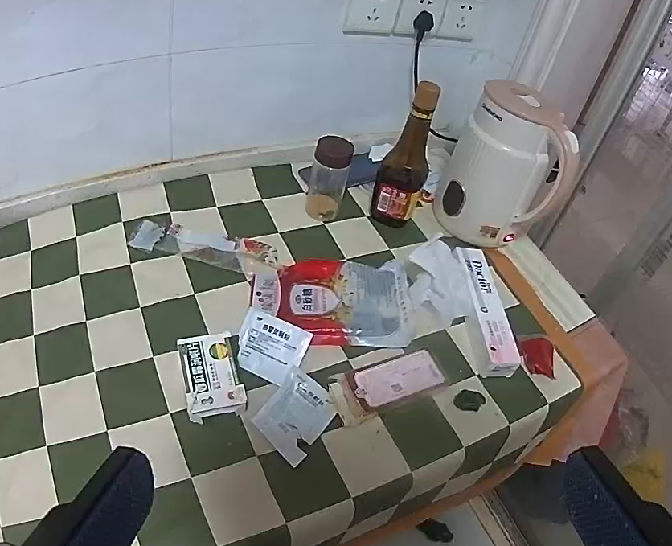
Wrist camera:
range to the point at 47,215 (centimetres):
65
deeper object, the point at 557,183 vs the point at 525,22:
point at 525,22
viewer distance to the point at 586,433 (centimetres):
72
